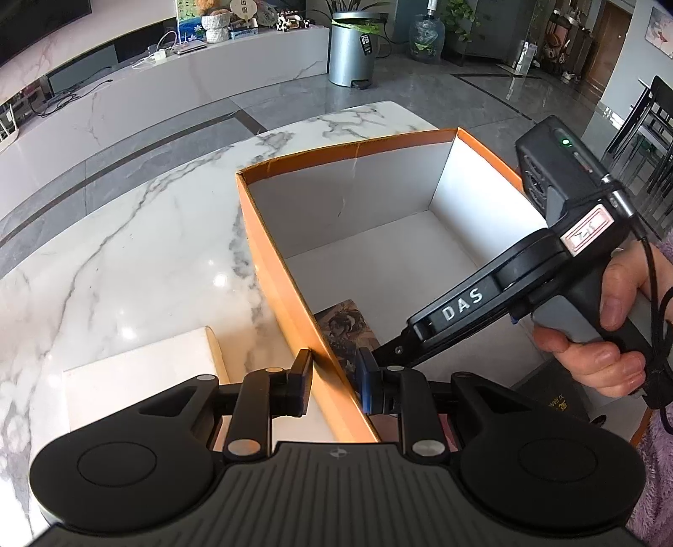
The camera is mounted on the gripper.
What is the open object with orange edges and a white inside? A box
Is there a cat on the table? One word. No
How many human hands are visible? One hand
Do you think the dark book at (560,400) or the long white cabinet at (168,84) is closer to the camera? the dark book
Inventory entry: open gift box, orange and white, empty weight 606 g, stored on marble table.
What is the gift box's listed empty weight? 606 g
